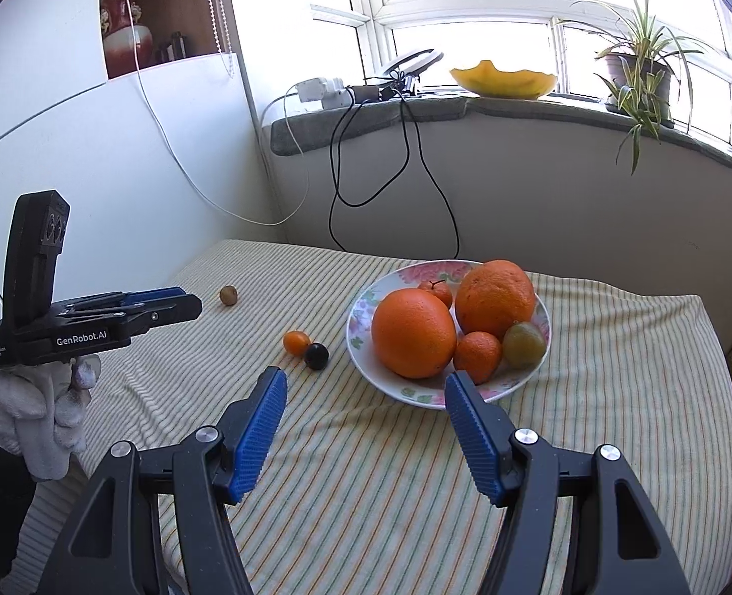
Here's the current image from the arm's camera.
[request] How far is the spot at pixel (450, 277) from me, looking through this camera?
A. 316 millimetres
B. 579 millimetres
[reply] A
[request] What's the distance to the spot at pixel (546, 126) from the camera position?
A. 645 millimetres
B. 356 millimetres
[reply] B
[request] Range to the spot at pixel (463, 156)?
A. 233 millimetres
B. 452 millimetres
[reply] B
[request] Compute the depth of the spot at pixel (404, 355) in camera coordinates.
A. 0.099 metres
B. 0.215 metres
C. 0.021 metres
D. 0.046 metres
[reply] B
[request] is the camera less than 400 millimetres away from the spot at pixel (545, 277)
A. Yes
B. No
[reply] A
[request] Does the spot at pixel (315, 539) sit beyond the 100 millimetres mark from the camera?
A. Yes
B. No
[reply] A
